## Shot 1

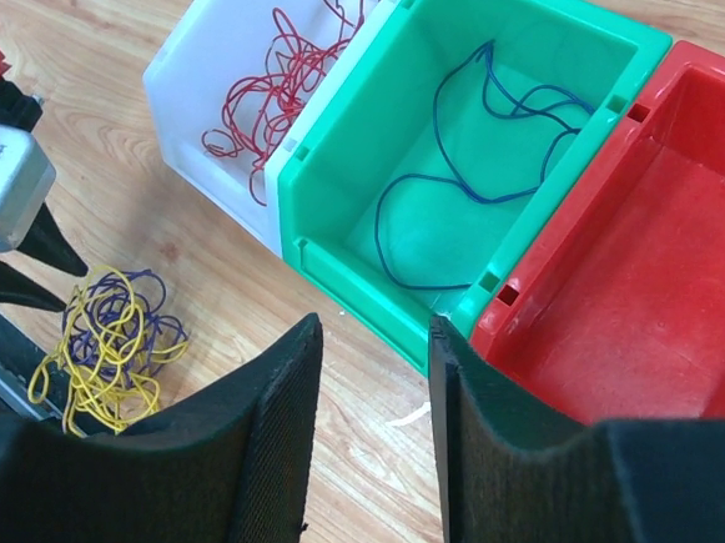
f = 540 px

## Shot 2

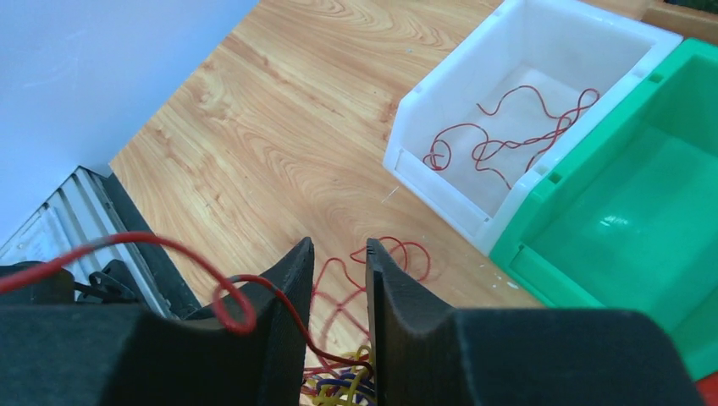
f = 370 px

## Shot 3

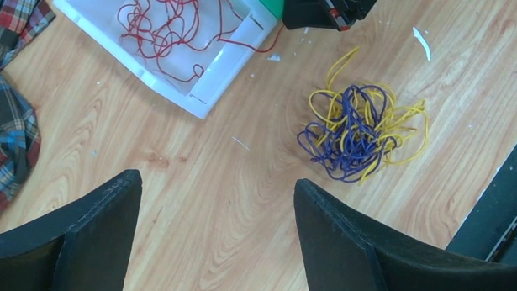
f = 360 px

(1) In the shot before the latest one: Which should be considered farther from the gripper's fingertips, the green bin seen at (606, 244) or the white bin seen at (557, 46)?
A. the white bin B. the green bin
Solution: A
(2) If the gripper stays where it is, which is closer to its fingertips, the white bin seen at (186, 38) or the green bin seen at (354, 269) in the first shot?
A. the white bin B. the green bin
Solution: B
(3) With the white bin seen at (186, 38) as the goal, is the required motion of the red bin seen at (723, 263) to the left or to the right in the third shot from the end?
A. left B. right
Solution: A
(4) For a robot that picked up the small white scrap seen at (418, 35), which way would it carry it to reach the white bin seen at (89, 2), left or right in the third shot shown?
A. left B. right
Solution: A
